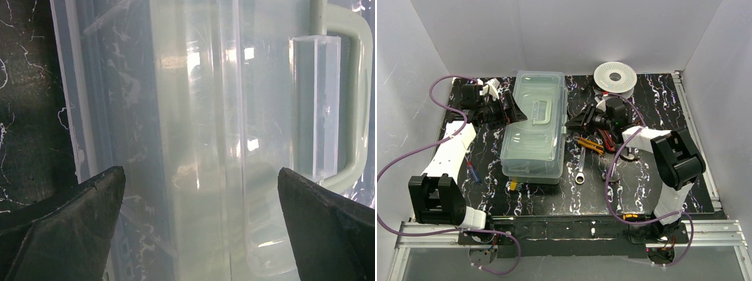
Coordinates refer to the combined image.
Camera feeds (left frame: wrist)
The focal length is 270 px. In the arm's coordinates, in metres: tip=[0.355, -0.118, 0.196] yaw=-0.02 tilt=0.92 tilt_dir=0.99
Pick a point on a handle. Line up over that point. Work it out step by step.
Handle: at (356, 100)
Going straight down, the gripper lands at: (200, 172)
Gap right in the image: about 0.097 m
Gap up in the image: about 0.040 m
Image right, in the arm's axes = (cos(yaw), sin(yaw)) = (cos(-0.02), sin(-0.02)) = (1.000, -0.020)
Image up, in the arm's axes = (-sin(yaw), cos(yaw)) = (0.020, 1.000)
Move = gap right * image right + gap up * image up = 0.097 * (1.000, -0.020) + 0.040 * (0.020, 1.000) = (0.098, 0.038) m
New position = tip + move = (0.355, -0.118) + (0.098, 0.038) = (0.453, -0.080) m
Length of the move = sqrt(0.098^2 + 0.038^2) = 0.105 m
Lined up already (within 0.02 m)? 0.105 >= 0.02, so no
